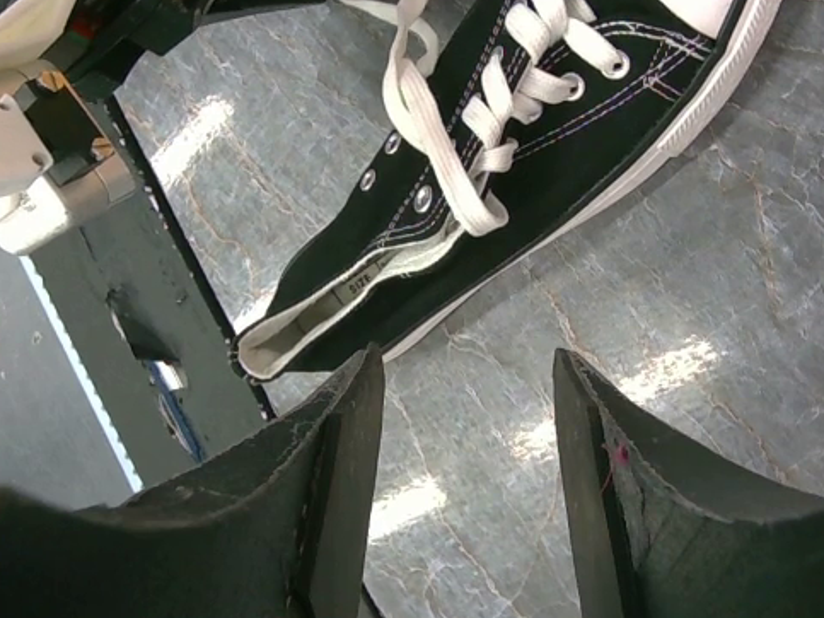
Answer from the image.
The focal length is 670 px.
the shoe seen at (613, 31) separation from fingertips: 0.122 m
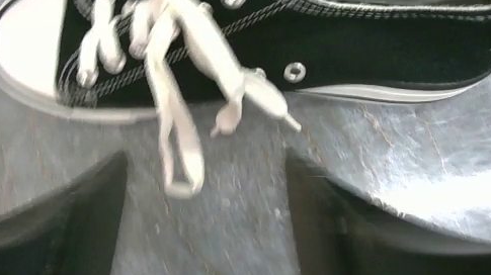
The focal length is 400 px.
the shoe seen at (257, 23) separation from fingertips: 0.060 m
